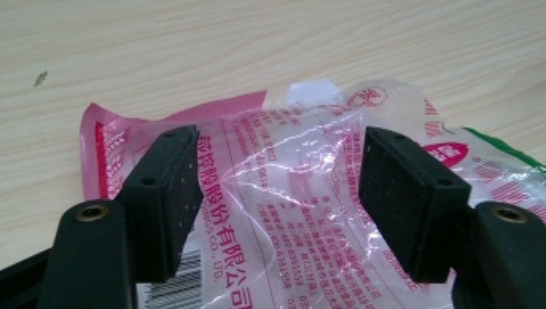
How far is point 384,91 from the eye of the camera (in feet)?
0.56

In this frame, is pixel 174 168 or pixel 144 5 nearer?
pixel 174 168

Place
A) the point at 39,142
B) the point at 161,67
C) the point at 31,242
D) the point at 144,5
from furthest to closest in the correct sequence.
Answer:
the point at 144,5 > the point at 161,67 > the point at 39,142 > the point at 31,242

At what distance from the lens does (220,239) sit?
133 mm

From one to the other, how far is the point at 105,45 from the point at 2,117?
89 mm

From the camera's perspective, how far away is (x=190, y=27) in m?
0.28

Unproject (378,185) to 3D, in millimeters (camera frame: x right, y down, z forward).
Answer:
(30, 9, 99)

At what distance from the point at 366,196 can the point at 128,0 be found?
29.3 cm

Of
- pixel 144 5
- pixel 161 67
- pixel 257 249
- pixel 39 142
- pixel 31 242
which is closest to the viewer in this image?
pixel 257 249

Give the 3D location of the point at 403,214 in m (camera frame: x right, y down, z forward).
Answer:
(0.032, 0.015, 0.086)

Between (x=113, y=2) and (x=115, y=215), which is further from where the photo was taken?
(x=113, y=2)

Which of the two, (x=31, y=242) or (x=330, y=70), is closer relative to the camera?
(x=31, y=242)

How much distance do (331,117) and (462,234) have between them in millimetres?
94

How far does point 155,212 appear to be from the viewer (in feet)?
0.24

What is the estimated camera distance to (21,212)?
0.574ft

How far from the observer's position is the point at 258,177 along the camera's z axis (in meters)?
0.15

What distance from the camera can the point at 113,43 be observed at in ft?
0.86

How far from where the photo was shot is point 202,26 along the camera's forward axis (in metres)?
0.28

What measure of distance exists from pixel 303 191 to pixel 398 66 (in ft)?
0.54

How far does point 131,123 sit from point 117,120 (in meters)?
0.01

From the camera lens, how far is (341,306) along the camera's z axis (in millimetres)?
126

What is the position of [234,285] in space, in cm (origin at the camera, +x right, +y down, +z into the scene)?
(-1.4, 4.8, 12.5)

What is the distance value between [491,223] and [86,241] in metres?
0.08
